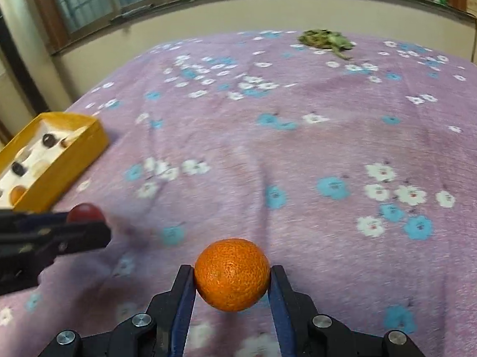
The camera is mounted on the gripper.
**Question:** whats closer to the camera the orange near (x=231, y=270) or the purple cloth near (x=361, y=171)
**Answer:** The orange.

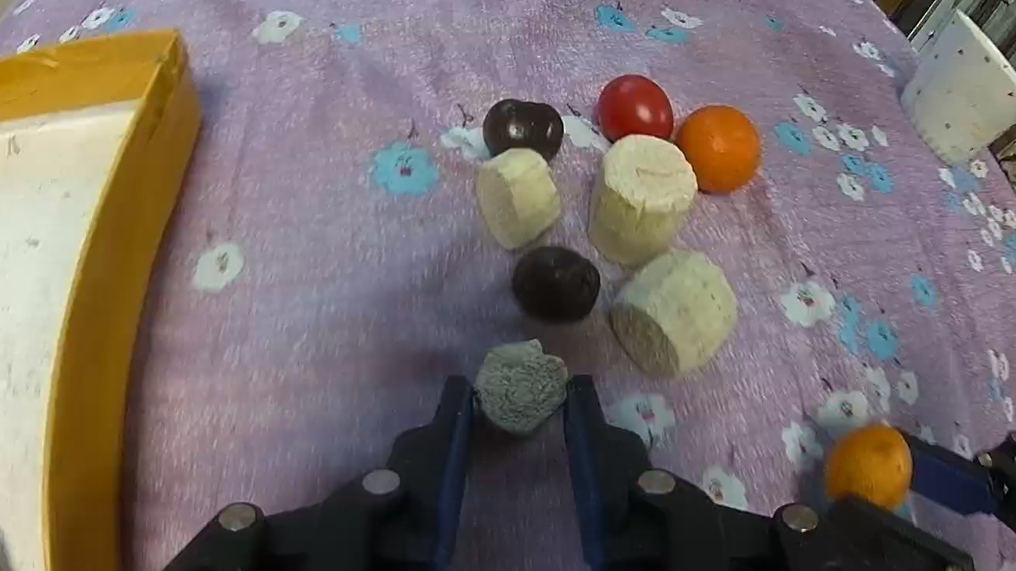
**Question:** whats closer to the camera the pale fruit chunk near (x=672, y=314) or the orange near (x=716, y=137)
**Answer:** The pale fruit chunk.

